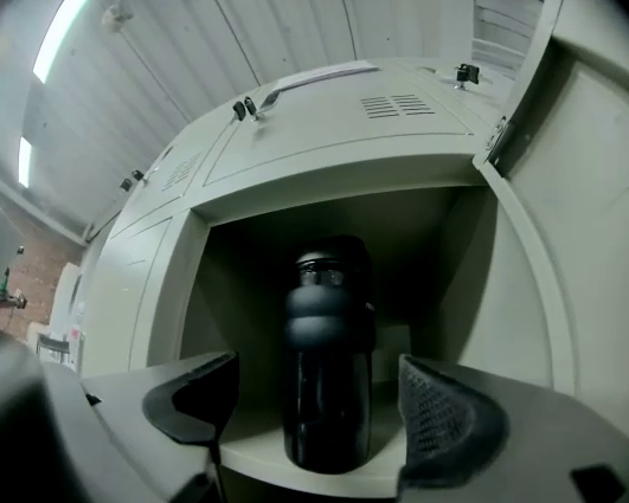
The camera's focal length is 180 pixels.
Query: Give me the range from the camera to pixel (161, 232). Answer in inches.
Result: Approx. 6.1 inches.
Query: How far is pixel (451, 169) from where the picture was taken in inches?
Result: Approx. 4.4 inches.
Query: Pixel (161, 331) and pixel (218, 288): which of them is farther from the lens?
Result: Pixel (218, 288).
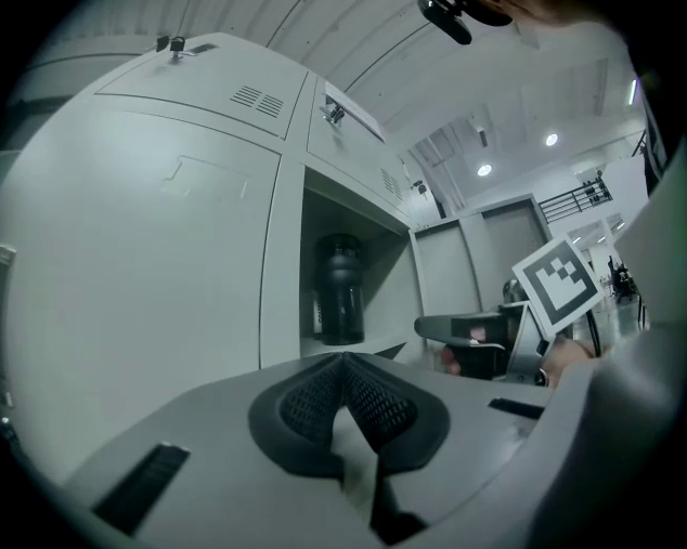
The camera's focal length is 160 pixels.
Query: Give me the range from the camera to pixel (409, 382). Answer in inches.
Result: Approx. 2.6 inches.
Query: How far is pixel (344, 390) from where the picture was taken in inches?
Result: Approx. 4.0 inches.
Query: Pixel (241, 238) and pixel (377, 227): which of them is farther from the lens?
Result: Pixel (377, 227).
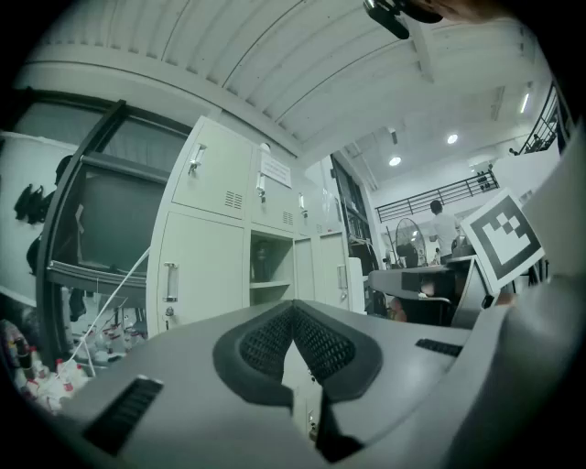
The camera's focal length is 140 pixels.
Query: Give me the range from the camera to pixel (301, 311). Answer in inches.
Result: Approx. 3.7 inches.
Query: How far is pixel (349, 116) from where the picture was taken in inches?
Result: Approx. 52.0 inches.
Query: Pixel (291, 131) and pixel (396, 151): which of them is farther from the lens?
Result: Pixel (396, 151).
